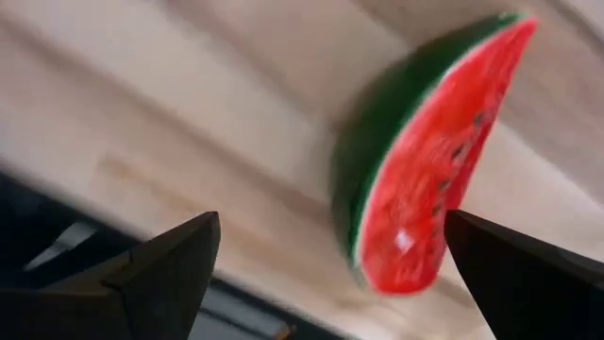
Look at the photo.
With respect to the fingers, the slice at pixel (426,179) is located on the right.
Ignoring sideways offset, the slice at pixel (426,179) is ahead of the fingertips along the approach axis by 4 centimeters.
